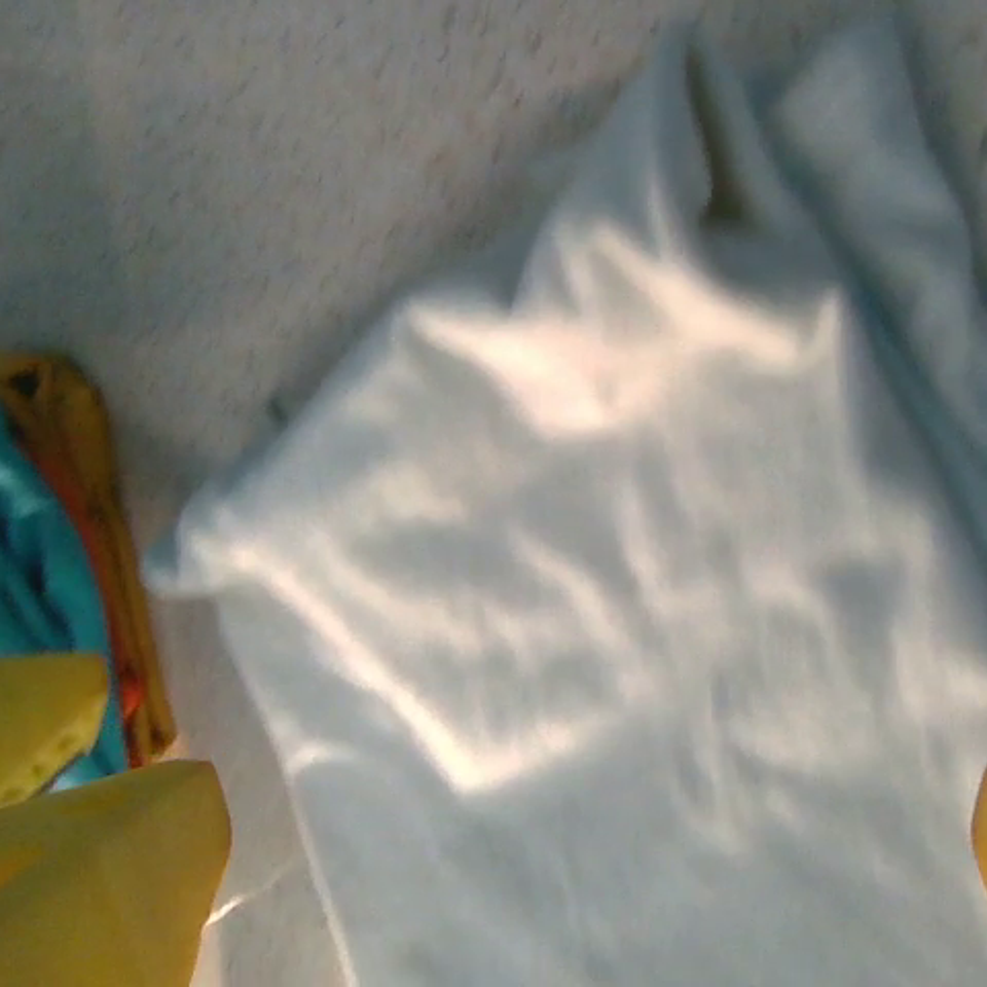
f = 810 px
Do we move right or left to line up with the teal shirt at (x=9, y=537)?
left

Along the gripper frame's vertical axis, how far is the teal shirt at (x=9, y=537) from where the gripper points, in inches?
down by 3.7

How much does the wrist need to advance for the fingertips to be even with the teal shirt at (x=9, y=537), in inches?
9.2

